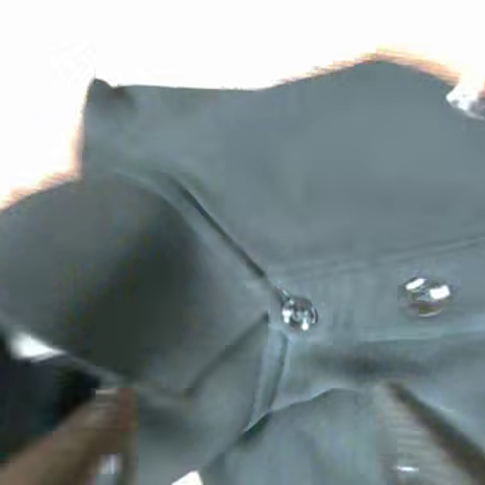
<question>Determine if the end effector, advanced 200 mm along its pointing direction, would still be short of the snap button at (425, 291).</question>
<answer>No.</answer>
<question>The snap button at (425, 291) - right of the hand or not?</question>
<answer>Yes.</answer>
